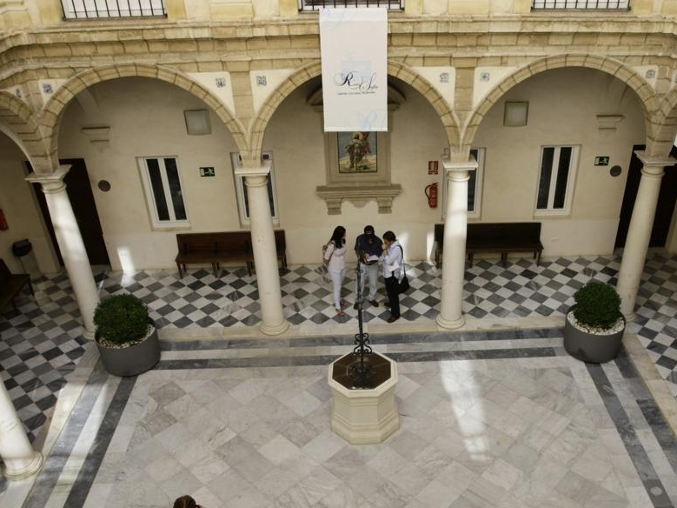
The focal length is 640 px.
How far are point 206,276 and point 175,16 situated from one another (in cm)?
575

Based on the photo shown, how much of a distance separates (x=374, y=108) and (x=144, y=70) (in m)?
3.33

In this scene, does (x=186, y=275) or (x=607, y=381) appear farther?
(x=186, y=275)

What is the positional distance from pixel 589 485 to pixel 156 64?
8264mm

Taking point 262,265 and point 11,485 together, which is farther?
point 262,265

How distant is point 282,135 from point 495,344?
5.47 m

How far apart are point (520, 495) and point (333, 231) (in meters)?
6.48

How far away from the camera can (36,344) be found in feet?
38.5

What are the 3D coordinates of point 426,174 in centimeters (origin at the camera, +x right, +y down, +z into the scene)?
(172, -156, 1240)

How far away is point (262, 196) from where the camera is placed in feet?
33.8

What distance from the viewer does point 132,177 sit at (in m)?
12.7

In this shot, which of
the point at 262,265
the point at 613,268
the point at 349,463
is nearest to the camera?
the point at 349,463

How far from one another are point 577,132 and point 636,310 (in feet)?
11.6

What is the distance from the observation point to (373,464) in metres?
8.70

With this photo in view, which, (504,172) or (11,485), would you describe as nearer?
(11,485)

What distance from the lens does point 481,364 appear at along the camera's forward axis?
34.0ft

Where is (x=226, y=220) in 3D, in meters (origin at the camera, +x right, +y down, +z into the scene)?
(-2.25, -0.68, 13.13)

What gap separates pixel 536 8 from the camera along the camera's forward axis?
29.5 feet

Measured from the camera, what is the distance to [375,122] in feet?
31.1

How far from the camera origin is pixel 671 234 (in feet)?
43.3

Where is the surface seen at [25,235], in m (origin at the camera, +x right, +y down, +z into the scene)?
(-6.30, -0.38, 13.42)

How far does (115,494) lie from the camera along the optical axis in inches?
339

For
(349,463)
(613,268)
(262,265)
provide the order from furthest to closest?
(613,268) > (262,265) > (349,463)
